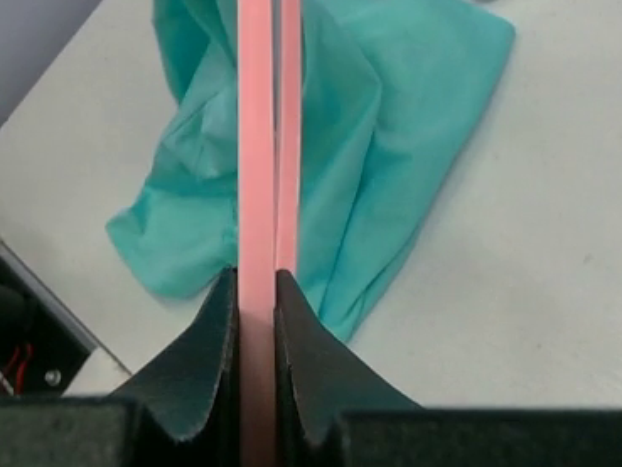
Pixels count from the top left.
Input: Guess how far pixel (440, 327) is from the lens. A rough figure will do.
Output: 19in
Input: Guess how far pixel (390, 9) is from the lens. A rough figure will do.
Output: 23in
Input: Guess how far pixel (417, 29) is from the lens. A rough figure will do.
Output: 22in
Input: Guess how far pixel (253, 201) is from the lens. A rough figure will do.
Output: 5in
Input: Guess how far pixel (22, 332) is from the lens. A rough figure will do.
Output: 24in
